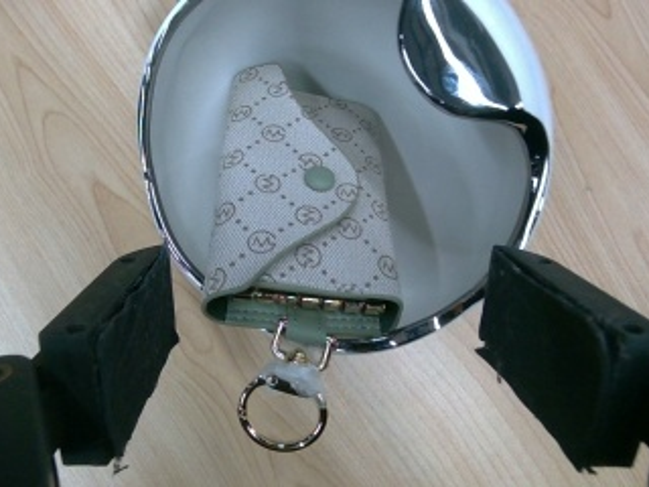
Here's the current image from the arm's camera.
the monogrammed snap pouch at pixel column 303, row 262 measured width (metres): 0.06
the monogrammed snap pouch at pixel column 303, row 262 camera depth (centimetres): 14
